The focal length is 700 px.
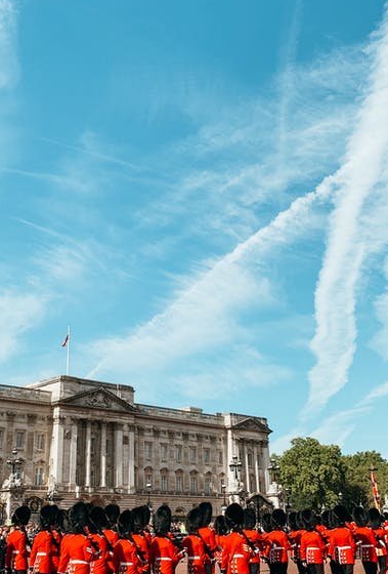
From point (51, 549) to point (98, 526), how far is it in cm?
113

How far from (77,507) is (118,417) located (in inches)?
2619

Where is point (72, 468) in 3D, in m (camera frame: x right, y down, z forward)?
(-12.88, 19.27, 73.90)

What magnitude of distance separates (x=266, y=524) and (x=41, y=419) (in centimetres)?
5820

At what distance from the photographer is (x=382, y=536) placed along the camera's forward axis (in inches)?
764

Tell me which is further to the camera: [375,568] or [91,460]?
[91,460]

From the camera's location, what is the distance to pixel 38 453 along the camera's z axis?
73594 mm

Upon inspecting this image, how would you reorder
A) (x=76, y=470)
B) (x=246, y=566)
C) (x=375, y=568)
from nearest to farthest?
(x=246, y=566), (x=375, y=568), (x=76, y=470)

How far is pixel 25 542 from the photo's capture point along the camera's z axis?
15.9 metres

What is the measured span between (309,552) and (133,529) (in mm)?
4604

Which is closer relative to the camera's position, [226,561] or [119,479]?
[226,561]

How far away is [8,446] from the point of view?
71.6 m

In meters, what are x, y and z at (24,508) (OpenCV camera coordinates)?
(-4.12, 5.39, 16.98)

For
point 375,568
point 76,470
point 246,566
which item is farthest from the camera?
point 76,470

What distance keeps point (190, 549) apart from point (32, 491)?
60.1 meters

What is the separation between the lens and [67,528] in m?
14.1

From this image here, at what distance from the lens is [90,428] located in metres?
77.0

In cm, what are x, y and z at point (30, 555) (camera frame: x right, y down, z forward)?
(-368, 603, 1573)

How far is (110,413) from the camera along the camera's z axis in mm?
79208

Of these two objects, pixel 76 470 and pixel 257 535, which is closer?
pixel 257 535

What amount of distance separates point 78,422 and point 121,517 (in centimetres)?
6231

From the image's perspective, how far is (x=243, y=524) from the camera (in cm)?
1657

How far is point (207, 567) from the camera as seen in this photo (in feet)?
47.9
